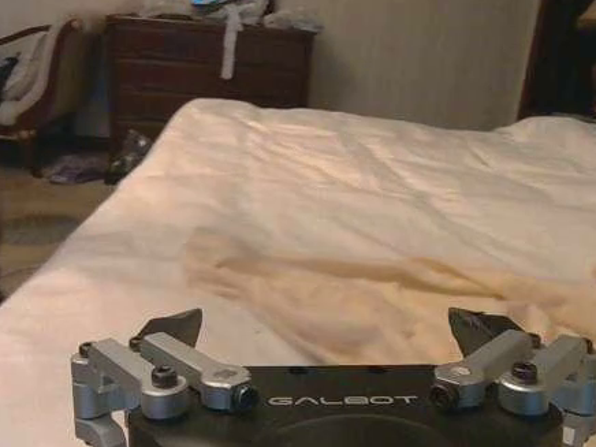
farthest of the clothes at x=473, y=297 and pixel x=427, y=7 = Pixel x=427, y=7
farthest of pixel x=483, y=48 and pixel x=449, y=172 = Pixel x=483, y=48
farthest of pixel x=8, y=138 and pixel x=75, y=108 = Pixel x=75, y=108
